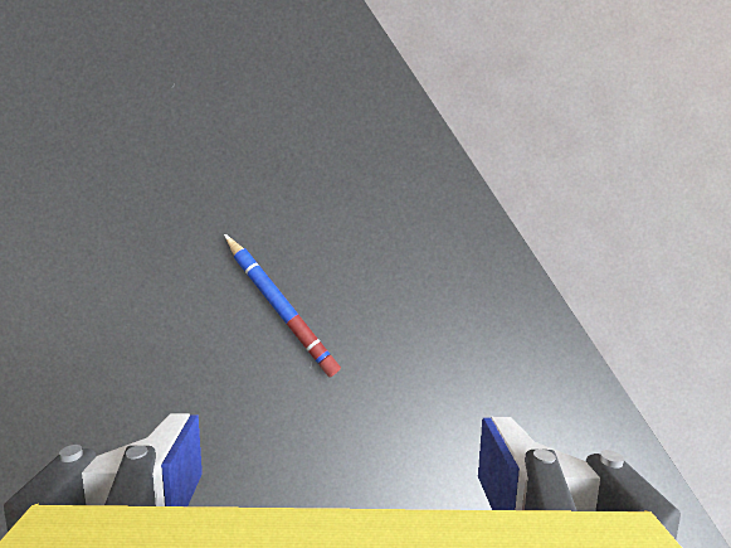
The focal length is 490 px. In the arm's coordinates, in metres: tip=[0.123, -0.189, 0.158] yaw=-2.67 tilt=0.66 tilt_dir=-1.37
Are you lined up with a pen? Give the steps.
Pen: pixel (284, 309)
Spot straight below the gripper: (284, 462)
Offset right in the picture ≈ -0.005 m
Offset up in the picture ≈ 0.085 m
Picture right, in the arm's axes = (cos(yaw), sin(yaw)) = (cos(-2.67), sin(-2.67)) = (-0.891, -0.454)
Picture up, in the arm's axes = (-sin(yaw), cos(yaw)) = (0.454, -0.891)
Move = offset right × picture right + offset up × picture up = -0.005 × (-0.891, -0.454) + 0.085 × (0.454, -0.891) = (0.043, -0.073) m
Goal = tip + move = (0.123, -0.189) + (0.043, -0.073) = (0.166, -0.262) m
Distance to move = √(0.043² + (-0.073)²) = 0.085 m
Lined up (within 0.02 m)? 0.085 ≥ 0.02, so no
